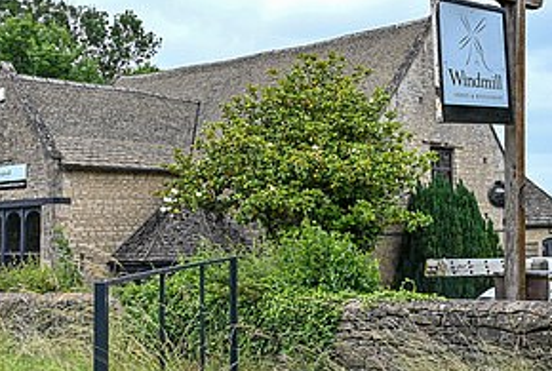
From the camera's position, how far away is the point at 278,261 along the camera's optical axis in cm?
1027

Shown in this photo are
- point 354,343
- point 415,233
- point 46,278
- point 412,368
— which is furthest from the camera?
point 415,233

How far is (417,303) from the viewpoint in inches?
338

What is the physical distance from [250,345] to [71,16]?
46.7 m

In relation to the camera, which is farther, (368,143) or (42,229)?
(42,229)

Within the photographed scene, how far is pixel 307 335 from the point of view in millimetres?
9124

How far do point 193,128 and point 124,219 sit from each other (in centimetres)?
404

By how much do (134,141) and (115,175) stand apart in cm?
137

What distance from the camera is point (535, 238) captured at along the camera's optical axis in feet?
82.3

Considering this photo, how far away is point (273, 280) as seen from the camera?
9688 mm

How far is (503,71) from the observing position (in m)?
9.17

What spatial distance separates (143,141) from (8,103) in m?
3.35

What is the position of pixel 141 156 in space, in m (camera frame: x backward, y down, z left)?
(-23.46, -0.72, 3.27)

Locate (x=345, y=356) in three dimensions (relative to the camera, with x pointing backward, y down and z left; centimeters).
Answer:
(-891, 165, -67)

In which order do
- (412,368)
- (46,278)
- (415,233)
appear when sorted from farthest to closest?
(415,233) > (46,278) > (412,368)

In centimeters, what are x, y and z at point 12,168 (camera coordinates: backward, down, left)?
(-2326, -43, 627)

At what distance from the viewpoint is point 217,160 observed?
56.7ft

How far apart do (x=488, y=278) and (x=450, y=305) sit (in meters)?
12.3

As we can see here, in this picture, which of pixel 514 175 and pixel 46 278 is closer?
pixel 514 175

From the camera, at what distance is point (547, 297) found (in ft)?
36.0

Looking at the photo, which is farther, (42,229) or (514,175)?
(42,229)

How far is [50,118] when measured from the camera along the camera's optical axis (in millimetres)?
23202

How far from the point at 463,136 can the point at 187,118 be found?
26.0 ft
